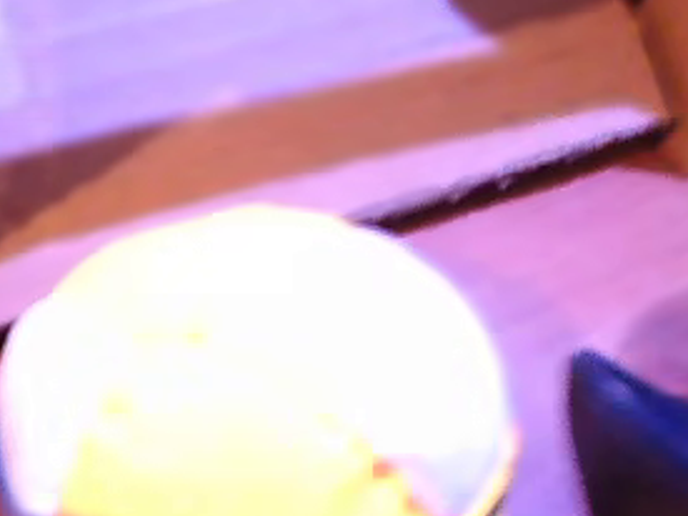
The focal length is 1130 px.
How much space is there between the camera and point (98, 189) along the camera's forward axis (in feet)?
0.532

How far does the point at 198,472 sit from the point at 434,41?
0.316 ft

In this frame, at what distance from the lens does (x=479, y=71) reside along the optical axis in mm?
183

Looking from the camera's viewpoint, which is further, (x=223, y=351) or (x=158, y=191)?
(x=158, y=191)

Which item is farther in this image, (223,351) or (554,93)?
(554,93)

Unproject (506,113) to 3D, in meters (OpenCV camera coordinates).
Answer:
(0.026, -0.023, 0.184)

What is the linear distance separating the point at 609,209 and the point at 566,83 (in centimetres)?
2.1

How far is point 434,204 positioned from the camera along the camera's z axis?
0.180 m

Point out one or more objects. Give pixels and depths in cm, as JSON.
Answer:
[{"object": "footbag", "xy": [251, 474], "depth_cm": 10.8}]

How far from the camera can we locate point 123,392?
109 millimetres

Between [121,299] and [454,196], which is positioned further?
[454,196]

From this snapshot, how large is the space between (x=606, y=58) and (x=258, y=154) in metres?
0.061

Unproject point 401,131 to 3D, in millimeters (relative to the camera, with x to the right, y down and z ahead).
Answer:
(9, -20, 178)

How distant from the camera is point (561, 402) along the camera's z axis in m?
0.165

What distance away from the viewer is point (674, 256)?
18.2 centimetres

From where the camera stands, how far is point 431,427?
114 millimetres

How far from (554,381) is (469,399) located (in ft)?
0.168

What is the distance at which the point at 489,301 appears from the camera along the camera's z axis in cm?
17.3
